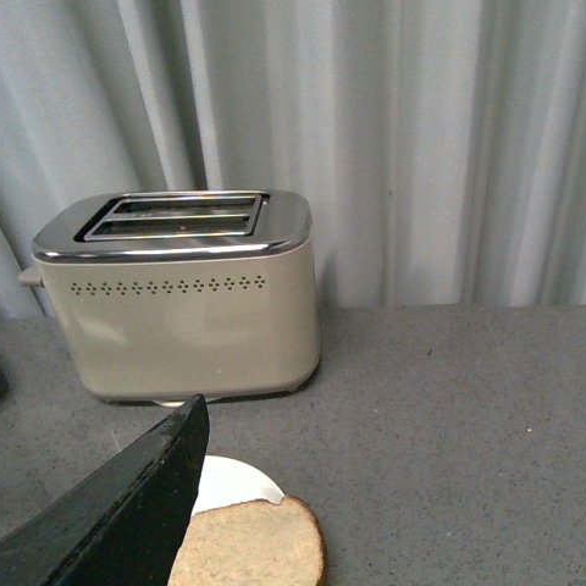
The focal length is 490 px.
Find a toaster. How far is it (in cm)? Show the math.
Pixel: (180, 289)
Opposite edges: (53, 304), (313, 286)
Size in the image = sqrt((313 - 53)^2 + (304 - 286)^2) = 261 px
Actual size: about 23.6 cm
Depth = focal length * actual size / size in the image = 490 * 23.6 / 261 = 44.3 cm
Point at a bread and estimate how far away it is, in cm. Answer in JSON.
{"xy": [255, 542], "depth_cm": 35.3}
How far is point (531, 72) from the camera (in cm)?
56.1
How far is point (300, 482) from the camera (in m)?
0.43
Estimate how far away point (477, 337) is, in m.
0.62
